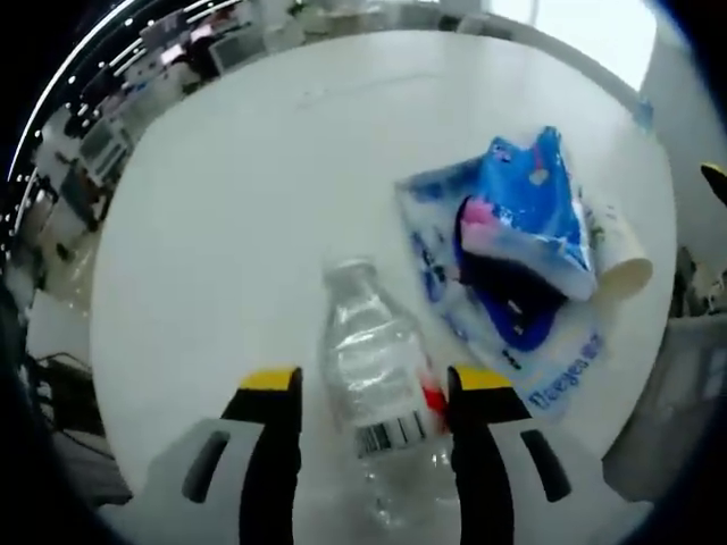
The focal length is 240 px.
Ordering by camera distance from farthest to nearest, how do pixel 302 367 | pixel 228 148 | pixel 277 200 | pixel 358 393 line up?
pixel 228 148, pixel 277 200, pixel 302 367, pixel 358 393

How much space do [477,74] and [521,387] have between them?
57.2 centimetres

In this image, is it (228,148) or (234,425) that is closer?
(234,425)

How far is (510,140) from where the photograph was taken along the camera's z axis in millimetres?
242

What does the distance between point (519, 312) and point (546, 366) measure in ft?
0.154

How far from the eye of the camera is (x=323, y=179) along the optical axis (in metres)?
0.216

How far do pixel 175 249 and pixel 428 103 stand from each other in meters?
0.372

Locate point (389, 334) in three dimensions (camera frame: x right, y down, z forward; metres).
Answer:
(0.007, 0.030, 0.105)

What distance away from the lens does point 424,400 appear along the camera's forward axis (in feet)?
0.286

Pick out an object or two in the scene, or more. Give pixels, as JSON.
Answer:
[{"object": "paper cup", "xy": [619, 256]}]

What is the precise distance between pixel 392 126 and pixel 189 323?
29.7 cm

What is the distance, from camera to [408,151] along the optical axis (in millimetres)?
229

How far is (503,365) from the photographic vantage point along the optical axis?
0.129m

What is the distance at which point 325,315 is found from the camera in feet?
0.522

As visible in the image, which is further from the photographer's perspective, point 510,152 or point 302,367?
point 510,152

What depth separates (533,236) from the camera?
0.340ft

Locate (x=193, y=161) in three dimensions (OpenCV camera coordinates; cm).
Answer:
(-27.1, -15.8, 26.4)

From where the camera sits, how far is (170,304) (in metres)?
0.166
